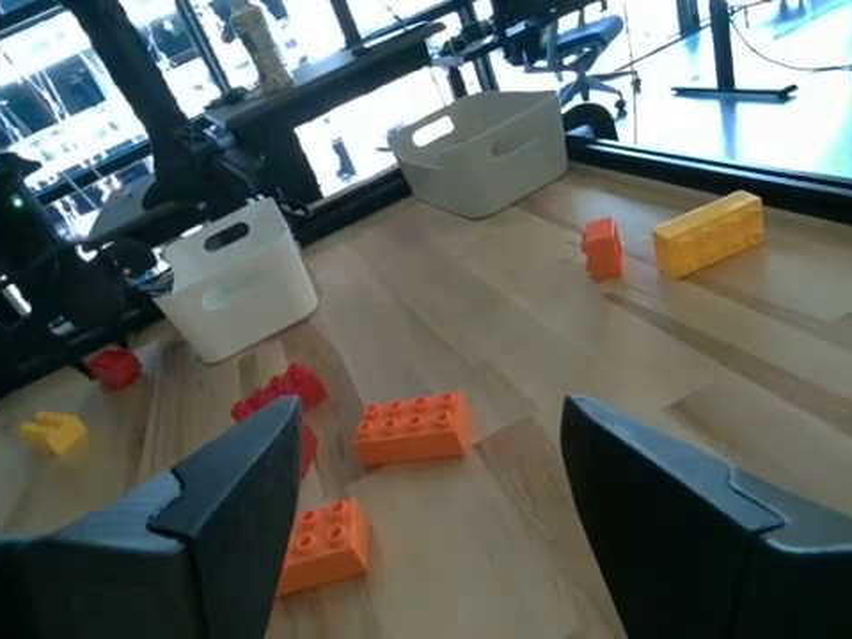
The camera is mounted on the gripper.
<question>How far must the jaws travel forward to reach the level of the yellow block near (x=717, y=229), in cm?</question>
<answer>Roughly 26.8 centimeters.</answer>
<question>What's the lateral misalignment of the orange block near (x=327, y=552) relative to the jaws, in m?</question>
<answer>0.037 meters left or so.</answer>
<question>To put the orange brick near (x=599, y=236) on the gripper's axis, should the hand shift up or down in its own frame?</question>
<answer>Shift down.</answer>
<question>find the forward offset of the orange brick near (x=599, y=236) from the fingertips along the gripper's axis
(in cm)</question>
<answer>I'd say 30.2 centimeters.</answer>
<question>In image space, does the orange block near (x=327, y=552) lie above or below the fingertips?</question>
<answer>In the photo, the orange block near (x=327, y=552) is below the fingertips.</answer>
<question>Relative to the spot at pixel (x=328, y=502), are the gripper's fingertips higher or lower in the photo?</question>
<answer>The gripper's fingertips are higher in the photo.</answer>
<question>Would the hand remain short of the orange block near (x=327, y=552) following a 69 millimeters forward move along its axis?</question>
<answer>Yep</answer>
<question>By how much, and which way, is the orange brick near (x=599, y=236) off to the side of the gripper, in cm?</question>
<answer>Just about 14.1 centimeters right.</answer>
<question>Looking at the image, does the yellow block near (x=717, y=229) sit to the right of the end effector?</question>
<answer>Yep</answer>
